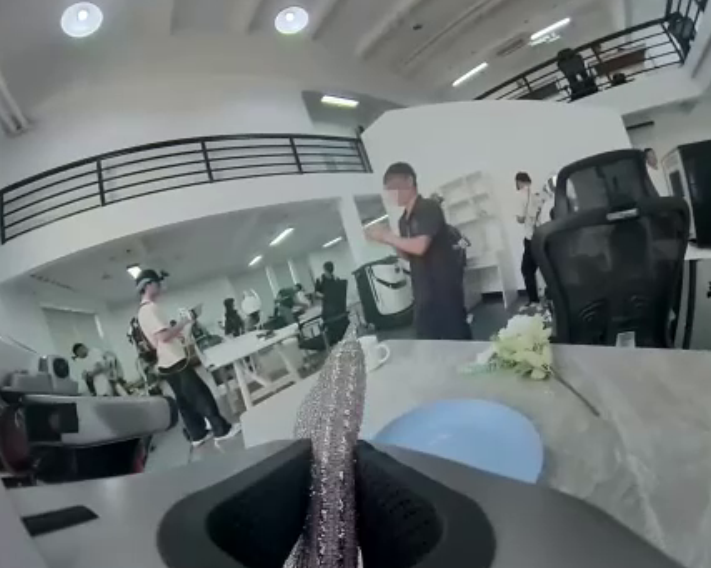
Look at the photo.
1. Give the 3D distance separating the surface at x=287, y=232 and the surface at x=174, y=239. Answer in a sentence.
The Euclidean distance from the surface at x=287, y=232 to the surface at x=174, y=239 measures 1.96 m.
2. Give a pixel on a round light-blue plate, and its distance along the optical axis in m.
x=458, y=438, 0.35 m
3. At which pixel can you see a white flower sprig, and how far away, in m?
x=527, y=345, 0.49 m
